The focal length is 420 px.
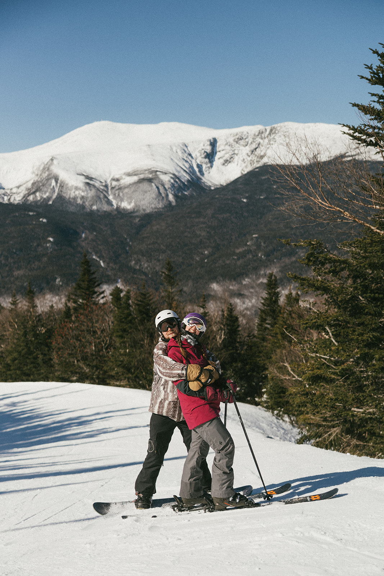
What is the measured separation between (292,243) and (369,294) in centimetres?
275

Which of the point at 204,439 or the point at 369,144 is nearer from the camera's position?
the point at 204,439

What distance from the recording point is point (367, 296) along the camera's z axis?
490 inches

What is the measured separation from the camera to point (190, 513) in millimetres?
4309

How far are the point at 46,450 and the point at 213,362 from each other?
592cm

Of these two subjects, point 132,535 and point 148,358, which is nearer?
point 132,535

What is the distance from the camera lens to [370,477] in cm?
530

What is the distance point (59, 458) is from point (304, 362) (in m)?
9.24

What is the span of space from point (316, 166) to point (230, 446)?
9590 mm

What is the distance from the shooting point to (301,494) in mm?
4949

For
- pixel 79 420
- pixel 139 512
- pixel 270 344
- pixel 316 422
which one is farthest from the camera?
pixel 270 344

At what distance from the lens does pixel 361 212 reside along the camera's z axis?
12.1 meters

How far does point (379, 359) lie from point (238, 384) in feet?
80.9

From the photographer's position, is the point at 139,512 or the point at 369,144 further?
the point at 369,144

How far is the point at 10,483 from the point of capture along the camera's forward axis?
6.36 meters

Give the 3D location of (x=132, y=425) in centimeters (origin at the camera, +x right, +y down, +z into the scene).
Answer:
(-144, 336, 1027)

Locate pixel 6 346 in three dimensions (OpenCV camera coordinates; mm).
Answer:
(-22843, 7208, 51906)

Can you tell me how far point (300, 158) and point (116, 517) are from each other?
396 inches

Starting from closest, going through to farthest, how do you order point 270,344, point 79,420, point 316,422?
point 79,420 → point 316,422 → point 270,344

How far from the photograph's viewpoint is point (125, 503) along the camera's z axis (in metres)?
4.95

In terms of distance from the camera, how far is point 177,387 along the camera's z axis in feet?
13.7

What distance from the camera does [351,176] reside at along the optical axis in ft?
38.5

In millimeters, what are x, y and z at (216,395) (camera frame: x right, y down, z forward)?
(240, 1069, 4191)
